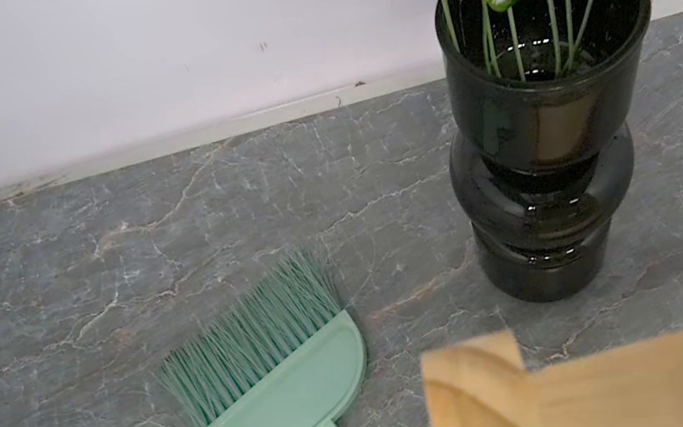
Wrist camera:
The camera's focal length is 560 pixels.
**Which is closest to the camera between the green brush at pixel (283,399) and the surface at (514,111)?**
the surface at (514,111)

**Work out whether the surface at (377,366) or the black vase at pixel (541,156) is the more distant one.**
the surface at (377,366)

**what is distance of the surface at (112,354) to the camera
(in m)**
approximately 0.443 m

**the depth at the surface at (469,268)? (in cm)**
approximately 39.0 cm

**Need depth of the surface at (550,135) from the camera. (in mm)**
approximately 241 mm

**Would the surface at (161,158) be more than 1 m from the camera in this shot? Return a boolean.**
false

